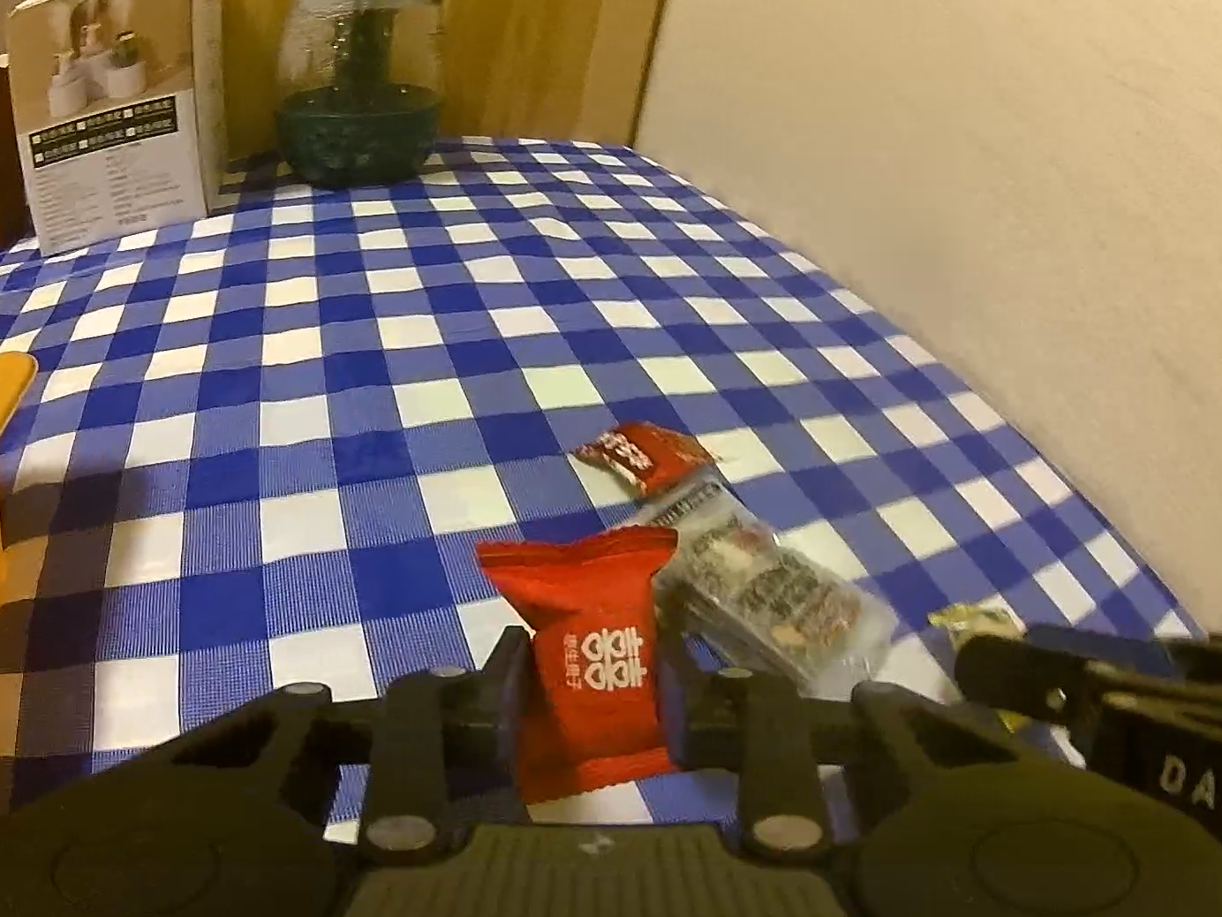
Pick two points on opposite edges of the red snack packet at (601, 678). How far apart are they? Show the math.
True span: about 5.5 cm
Edge pixels: (576, 543), (620, 782)
Apparent span = sqrt((620 - 576)^2 + (782 - 543)^2) = 243 px
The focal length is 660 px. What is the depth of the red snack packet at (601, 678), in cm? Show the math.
Distance from the camera = focal length * true span / apparent span = 660 * 5.5 / 243 = 14.9 cm
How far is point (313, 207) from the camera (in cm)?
38.7
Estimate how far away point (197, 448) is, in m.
0.212
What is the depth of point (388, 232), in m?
0.369
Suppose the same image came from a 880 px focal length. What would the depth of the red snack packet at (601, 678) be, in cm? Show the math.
Distance from the camera = focal length * true span / apparent span = 880 * 5.5 / 243 = 19.9 cm
